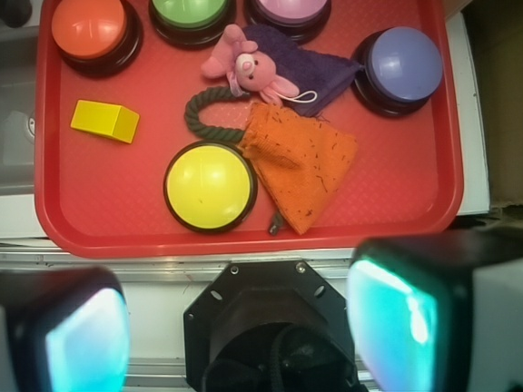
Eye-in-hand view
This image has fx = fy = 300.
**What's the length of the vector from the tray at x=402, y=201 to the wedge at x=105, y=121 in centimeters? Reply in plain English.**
I'd say 29.6 centimetres.

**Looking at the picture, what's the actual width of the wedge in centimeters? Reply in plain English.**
My estimate is 3.1 centimetres.

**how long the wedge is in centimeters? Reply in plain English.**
Around 6.5 centimetres, longest side.

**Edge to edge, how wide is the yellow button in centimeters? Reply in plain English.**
Around 8.2 centimetres across.

